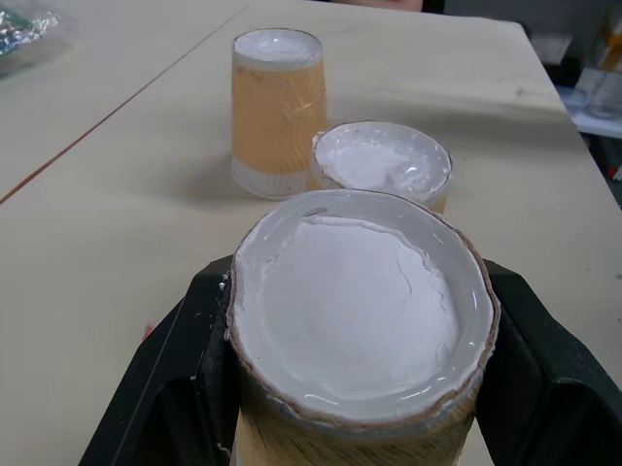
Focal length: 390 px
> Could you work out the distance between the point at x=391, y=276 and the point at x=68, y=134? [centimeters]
31.8
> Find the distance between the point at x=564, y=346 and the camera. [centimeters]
6.1
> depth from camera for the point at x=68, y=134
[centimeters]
30.0
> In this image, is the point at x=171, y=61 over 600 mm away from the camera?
Nope.
